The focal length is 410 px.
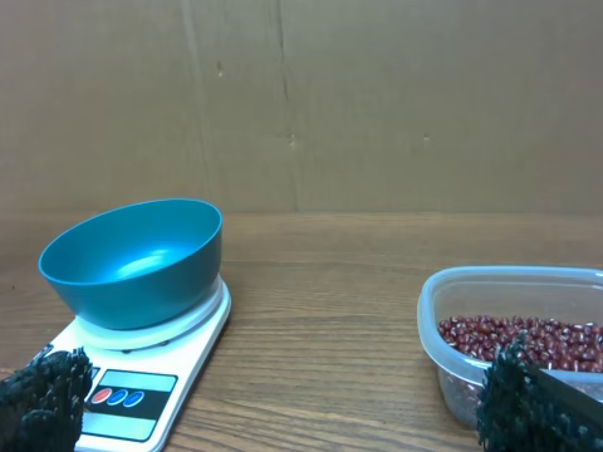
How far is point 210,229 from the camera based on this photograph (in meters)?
0.418

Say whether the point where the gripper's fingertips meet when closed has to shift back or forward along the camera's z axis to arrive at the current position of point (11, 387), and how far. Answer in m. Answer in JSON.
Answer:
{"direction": "back", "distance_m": 0.025}

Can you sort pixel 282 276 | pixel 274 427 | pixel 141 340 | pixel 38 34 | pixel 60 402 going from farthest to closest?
pixel 38 34
pixel 282 276
pixel 141 340
pixel 274 427
pixel 60 402

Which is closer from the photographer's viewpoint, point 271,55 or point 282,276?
point 282,276

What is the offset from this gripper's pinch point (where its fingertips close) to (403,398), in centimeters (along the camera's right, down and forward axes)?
(8.0, 9.6, 21.5)

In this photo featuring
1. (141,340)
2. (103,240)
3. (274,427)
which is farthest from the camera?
(103,240)

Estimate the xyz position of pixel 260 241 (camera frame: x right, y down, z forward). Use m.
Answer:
(-0.058, 0.022, 0.574)

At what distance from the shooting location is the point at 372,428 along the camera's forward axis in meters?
0.288

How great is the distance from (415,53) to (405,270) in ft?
0.914

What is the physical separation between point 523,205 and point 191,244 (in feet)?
1.471

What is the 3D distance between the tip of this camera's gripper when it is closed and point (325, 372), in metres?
0.263

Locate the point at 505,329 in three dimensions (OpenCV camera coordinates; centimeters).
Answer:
(15.5, 7.9, 31.4)

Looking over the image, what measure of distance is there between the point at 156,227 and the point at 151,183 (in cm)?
27.2

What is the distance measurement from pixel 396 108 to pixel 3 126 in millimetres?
690

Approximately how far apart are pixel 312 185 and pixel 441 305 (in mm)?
349

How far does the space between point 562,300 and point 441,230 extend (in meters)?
0.240

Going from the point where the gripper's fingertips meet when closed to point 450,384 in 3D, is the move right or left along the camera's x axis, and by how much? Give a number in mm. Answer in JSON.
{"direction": "right", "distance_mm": 101}

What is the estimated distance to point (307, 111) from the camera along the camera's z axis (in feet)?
1.924

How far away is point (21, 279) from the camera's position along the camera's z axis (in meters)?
0.536

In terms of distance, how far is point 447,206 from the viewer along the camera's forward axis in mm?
596

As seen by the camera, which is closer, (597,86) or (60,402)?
(60,402)

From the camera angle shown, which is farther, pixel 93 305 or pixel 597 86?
pixel 597 86

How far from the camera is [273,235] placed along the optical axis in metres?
0.587

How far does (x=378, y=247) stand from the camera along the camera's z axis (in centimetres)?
52.3

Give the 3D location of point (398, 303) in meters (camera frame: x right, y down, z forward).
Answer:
(0.098, 0.078, 0.416)

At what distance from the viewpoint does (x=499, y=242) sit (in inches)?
20.02

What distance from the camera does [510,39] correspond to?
0.492m
